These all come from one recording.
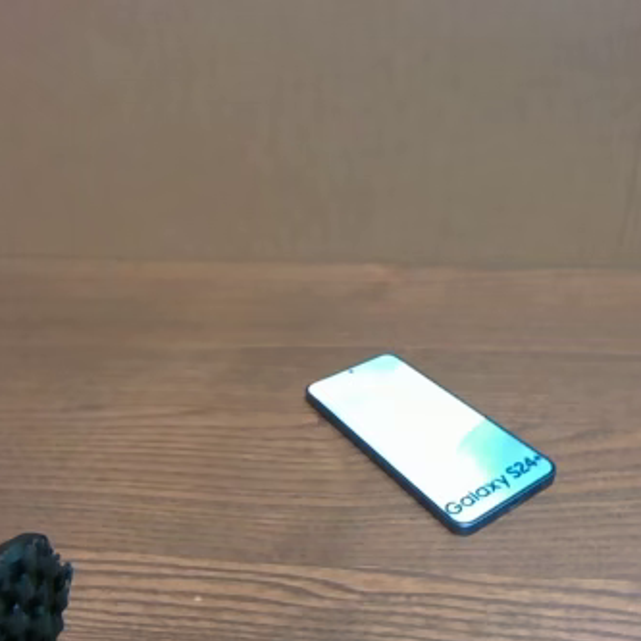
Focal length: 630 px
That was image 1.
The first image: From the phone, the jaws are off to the left as seen in the photo.
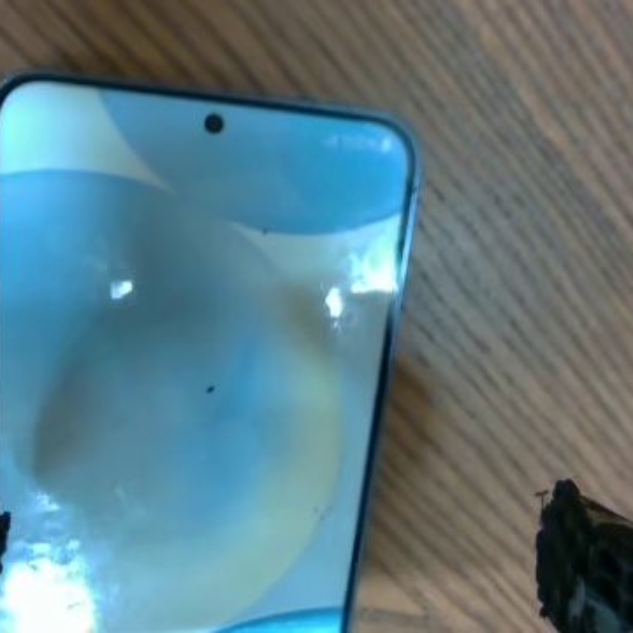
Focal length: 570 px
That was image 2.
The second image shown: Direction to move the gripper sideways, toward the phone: left.
